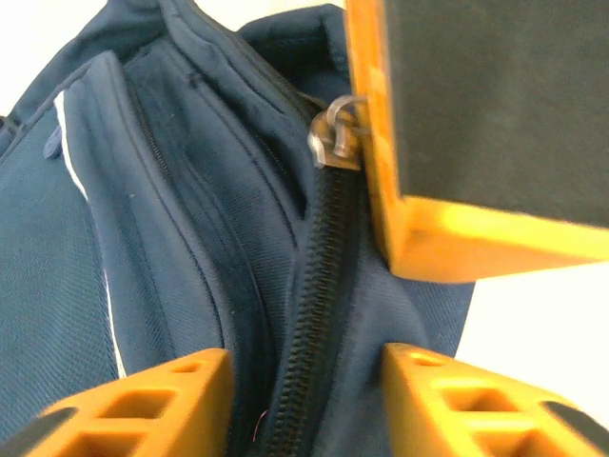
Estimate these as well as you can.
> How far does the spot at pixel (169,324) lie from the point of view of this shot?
12.6 cm.
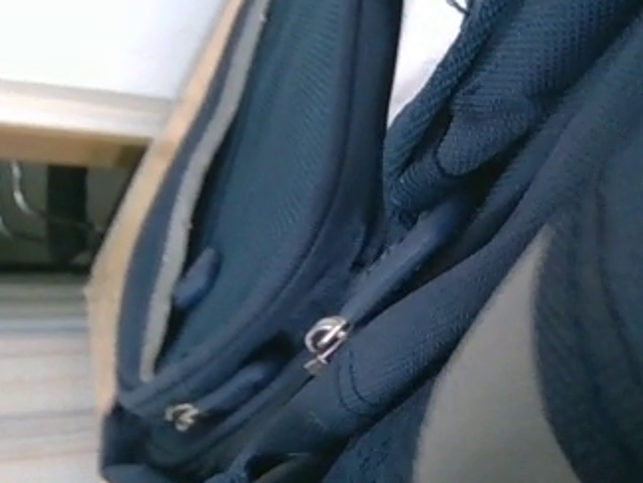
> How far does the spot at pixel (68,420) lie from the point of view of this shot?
91.4 cm.
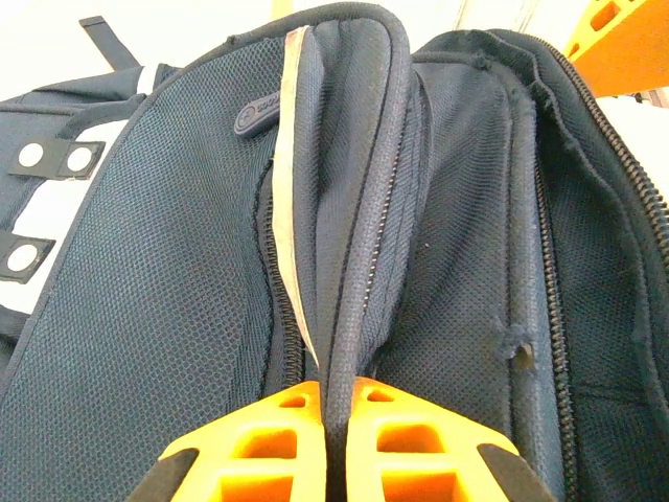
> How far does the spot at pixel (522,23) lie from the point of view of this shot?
50.5 cm.
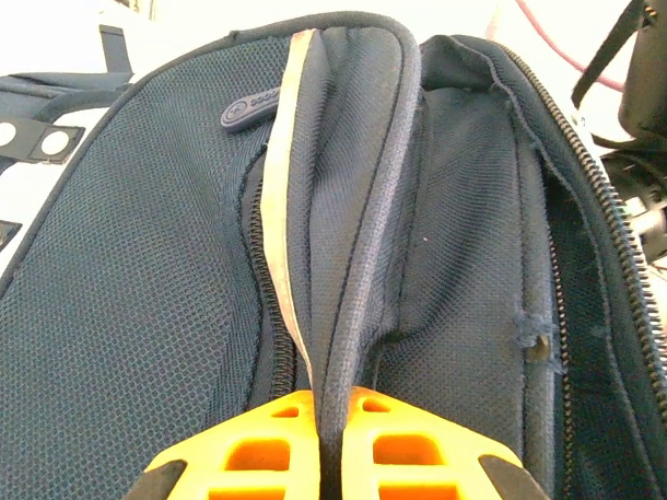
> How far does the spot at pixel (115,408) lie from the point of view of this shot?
11.7 cm.
